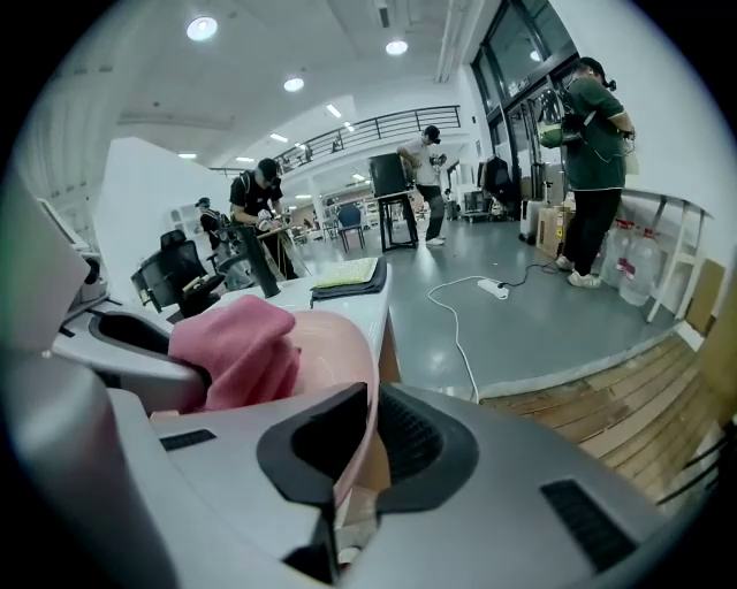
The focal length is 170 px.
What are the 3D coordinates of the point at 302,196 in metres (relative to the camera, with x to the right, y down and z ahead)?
(-2.139, -3.117, 4.668)

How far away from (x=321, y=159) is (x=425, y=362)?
18.282 ft

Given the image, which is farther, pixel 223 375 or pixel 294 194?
pixel 294 194

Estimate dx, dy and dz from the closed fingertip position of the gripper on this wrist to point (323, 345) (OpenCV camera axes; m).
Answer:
(-0.041, -0.007, 0.056)

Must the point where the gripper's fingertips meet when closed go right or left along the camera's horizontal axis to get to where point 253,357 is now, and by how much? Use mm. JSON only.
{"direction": "left", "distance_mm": 67}

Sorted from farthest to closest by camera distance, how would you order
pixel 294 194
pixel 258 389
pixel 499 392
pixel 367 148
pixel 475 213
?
pixel 294 194 → pixel 367 148 → pixel 475 213 → pixel 499 392 → pixel 258 389

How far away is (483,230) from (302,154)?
5.320 m

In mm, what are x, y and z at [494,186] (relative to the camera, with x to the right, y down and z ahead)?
(2509, -2292, 2793)

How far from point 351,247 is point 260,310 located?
10.498 feet

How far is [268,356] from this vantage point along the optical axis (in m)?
0.102

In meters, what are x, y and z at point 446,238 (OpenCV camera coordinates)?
(1.134, -0.916, 2.491)

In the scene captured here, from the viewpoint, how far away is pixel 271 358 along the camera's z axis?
0.104m

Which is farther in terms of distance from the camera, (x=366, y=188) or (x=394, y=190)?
(x=366, y=188)

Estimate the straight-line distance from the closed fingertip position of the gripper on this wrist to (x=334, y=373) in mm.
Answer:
48

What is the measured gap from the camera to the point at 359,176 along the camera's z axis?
444.0cm

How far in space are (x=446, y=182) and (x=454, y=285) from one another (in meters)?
4.559

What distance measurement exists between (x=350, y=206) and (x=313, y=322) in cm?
314.5

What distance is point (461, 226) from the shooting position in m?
3.149

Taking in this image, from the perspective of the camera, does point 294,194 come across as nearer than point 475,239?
No

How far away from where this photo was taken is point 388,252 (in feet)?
7.904

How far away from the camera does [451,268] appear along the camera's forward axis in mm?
1524

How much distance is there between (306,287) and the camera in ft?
1.284

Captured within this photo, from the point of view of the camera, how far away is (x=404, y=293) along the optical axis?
1313 millimetres

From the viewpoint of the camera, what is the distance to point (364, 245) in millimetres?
3086

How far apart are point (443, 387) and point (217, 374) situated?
2.333 feet

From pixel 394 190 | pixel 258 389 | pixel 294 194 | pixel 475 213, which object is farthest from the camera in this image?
pixel 294 194

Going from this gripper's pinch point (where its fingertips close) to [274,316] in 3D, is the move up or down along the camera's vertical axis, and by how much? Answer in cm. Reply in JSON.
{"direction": "up", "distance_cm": 3.9}
